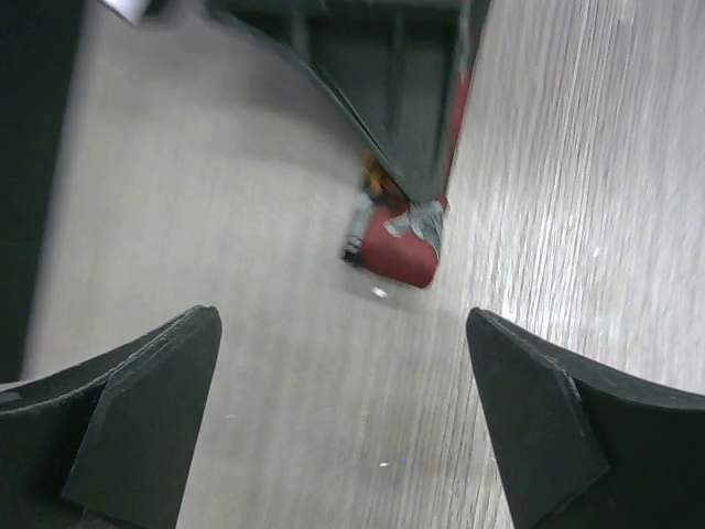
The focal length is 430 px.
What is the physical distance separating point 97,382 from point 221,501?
15.3 cm

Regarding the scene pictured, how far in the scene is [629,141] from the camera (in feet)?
0.667

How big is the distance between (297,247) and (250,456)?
0.104 meters

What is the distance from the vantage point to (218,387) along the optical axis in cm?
21.4

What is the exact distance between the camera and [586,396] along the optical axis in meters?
0.077

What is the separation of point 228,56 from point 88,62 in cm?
8.7

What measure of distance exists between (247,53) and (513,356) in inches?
8.52

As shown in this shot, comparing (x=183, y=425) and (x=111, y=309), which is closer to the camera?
(x=183, y=425)

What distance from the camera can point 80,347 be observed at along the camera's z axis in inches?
8.98

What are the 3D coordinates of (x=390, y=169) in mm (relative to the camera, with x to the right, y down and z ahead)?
(16, -42, 187)

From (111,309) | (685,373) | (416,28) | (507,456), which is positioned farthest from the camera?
(111,309)

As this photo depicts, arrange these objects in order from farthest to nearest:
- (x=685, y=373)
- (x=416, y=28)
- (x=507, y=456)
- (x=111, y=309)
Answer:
1. (x=111, y=309)
2. (x=685, y=373)
3. (x=416, y=28)
4. (x=507, y=456)

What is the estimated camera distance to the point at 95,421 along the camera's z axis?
0.254 feet

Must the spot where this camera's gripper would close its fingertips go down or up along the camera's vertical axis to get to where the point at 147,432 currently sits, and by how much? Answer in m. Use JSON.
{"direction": "down", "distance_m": 0.019}

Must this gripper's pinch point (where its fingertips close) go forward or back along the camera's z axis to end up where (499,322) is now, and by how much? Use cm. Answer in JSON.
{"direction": "back", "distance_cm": 2.3}

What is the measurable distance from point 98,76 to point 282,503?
25.6 cm

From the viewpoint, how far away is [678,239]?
194mm

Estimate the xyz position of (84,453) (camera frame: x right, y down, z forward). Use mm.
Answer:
(-47, 32, 74)

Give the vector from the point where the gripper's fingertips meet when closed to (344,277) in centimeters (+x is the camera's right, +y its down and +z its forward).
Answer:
(-0.1, -1.3, 6.4)

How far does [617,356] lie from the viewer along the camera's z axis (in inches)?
7.50

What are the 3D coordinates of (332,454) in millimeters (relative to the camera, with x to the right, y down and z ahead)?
(-10, 88, 202)

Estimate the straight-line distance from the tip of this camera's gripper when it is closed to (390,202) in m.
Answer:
0.067

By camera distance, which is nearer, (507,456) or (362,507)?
(507,456)

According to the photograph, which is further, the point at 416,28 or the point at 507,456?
the point at 416,28

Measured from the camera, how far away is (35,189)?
0.751 ft

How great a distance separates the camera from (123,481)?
0.285 ft

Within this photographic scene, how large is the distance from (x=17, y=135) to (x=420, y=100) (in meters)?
0.203
